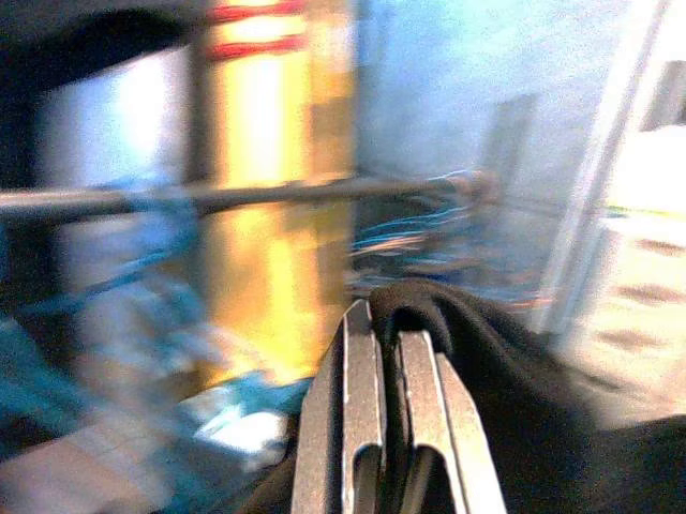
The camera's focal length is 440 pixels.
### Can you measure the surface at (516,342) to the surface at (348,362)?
5.0 centimeters.

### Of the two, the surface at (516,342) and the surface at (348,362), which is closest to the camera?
The surface at (348,362).

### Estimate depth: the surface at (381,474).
6.6 centimeters.

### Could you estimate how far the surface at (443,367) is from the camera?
7.7 centimeters.

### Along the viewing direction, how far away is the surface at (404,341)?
8.0 centimeters.

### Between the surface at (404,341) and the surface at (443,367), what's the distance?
0.8 centimeters.

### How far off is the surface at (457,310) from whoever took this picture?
9.7 centimeters.

